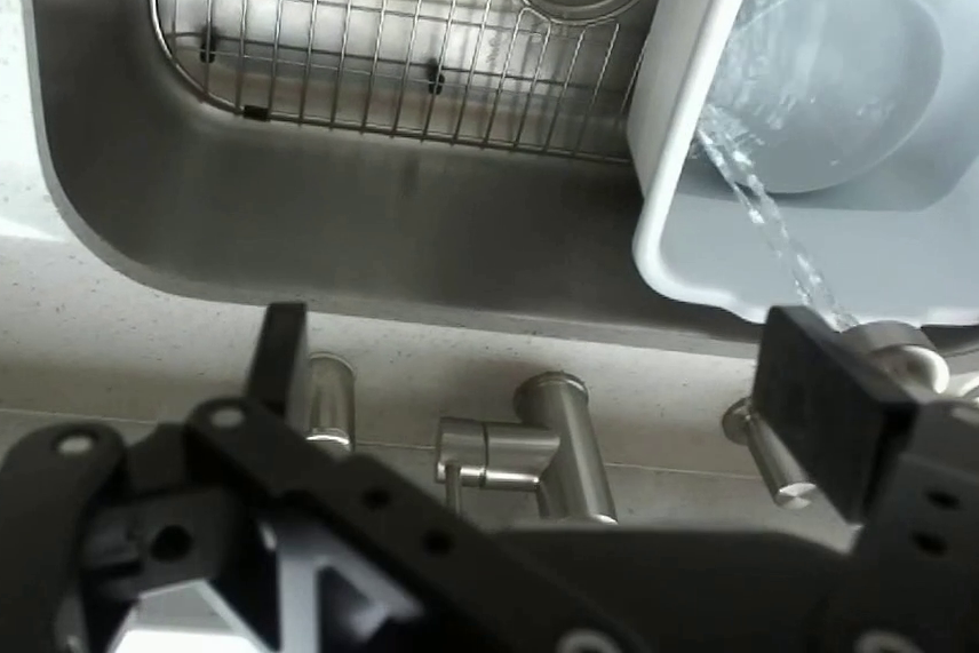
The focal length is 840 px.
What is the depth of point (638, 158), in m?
0.651
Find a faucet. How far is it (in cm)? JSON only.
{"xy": [532, 454], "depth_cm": 54.9}
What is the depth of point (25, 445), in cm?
10.8
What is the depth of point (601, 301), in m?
0.618
